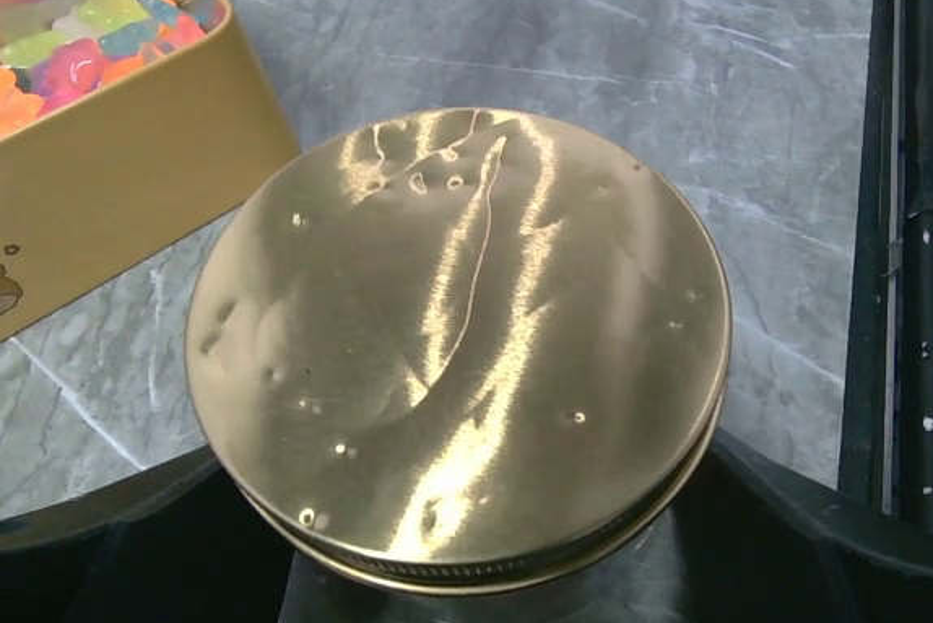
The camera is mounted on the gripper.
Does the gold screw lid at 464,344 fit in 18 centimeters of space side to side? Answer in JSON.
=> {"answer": true}
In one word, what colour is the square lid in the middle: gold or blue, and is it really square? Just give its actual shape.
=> Round
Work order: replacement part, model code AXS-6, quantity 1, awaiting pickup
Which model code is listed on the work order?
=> AXS-6
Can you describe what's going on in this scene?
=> A round, gold-coloured metal lid with dents and creases fills the middle of the view, with dark gripper parts on either side of it. At the upper left is a tan container holding bright, translucent, colourful pieces. Everything sits over a grey surface with pale marble-like veins.
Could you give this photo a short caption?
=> A dented, shiny metal lid seen from above on a grey marbled surface.
